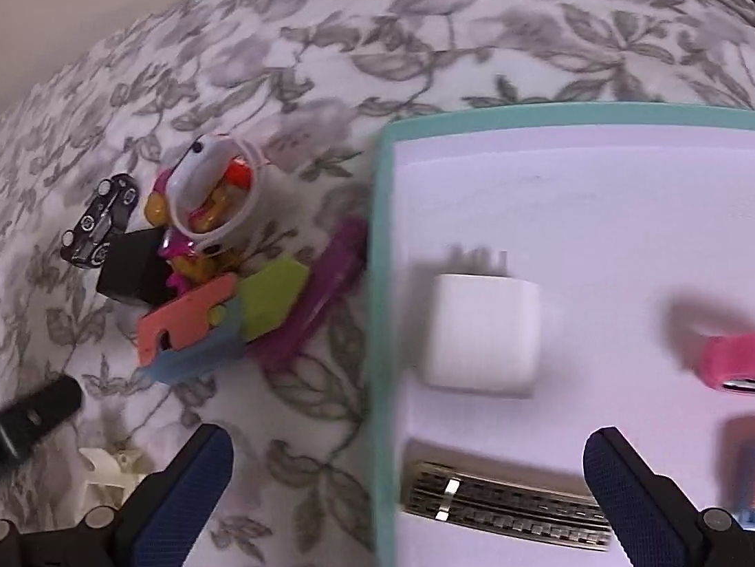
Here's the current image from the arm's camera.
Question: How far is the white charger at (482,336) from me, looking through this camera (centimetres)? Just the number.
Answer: 14.6

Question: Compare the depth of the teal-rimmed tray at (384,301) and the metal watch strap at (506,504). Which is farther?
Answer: teal-rimmed tray

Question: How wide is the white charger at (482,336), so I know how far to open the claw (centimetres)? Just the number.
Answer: 4.1

